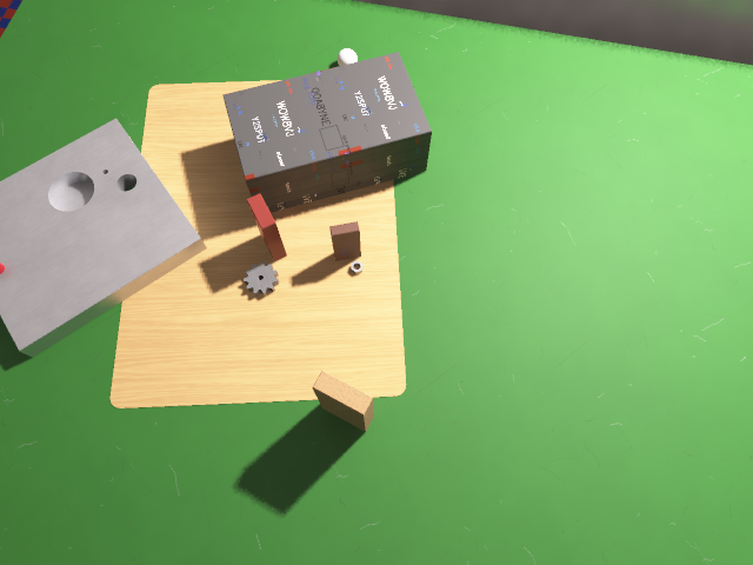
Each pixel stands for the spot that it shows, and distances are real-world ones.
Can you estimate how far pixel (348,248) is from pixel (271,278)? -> About 3.7 inches.
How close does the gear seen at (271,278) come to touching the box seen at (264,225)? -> About 0.3 inches.
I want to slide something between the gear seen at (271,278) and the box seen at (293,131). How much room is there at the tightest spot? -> About 2.6 inches.
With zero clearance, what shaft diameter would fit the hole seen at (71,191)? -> About 2.1 inches.
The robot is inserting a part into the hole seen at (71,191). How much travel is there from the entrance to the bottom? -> About 0.8 inches.
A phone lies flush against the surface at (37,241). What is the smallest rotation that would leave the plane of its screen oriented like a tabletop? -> About 0°.
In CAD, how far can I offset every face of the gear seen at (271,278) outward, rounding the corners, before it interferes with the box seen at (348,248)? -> About 2.6 inches.
